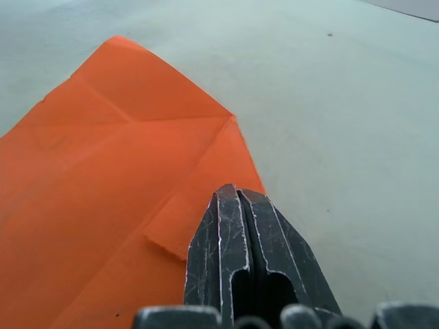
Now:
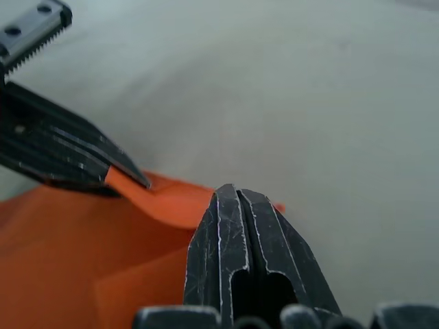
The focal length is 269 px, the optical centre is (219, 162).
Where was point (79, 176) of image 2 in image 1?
moved
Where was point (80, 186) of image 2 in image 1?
moved
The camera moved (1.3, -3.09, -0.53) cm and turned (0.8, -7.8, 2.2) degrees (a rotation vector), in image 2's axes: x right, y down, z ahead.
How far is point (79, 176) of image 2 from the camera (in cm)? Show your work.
Same point in image 1: it moved, so can't triangulate
Depth ≈ 11.8 cm
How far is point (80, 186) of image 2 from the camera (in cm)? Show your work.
Same point in image 1: it moved, so can't triangulate
Depth ≈ 12.4 cm
